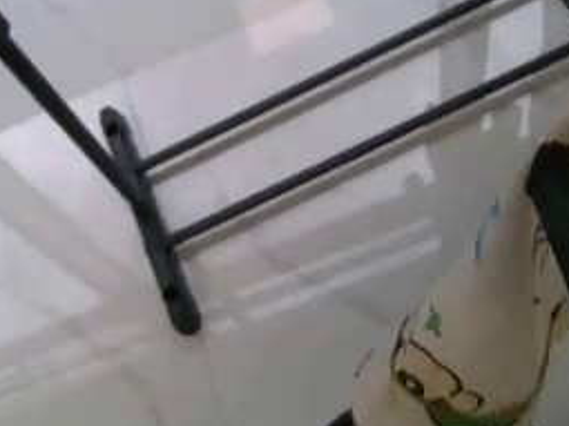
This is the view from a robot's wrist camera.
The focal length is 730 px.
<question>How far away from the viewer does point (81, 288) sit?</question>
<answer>Roughly 109.2 cm from the viewpoint.</answer>
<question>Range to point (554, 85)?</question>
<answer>Maybe 110.3 cm.</answer>
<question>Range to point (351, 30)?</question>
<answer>That's 119.2 cm.</answer>
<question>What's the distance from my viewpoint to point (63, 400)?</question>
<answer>102.4 cm.</answer>
